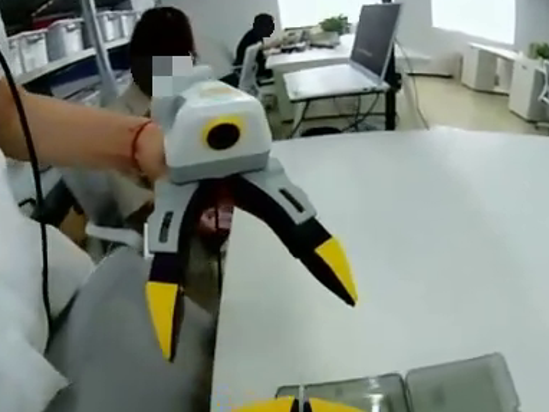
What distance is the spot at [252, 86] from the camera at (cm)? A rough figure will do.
236 cm

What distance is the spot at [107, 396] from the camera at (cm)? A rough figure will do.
20 cm

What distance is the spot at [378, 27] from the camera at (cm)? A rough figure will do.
72 cm

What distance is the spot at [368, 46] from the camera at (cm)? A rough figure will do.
80 cm

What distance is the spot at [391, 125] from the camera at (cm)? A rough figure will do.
92 cm

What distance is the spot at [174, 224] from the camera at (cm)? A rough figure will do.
20 cm

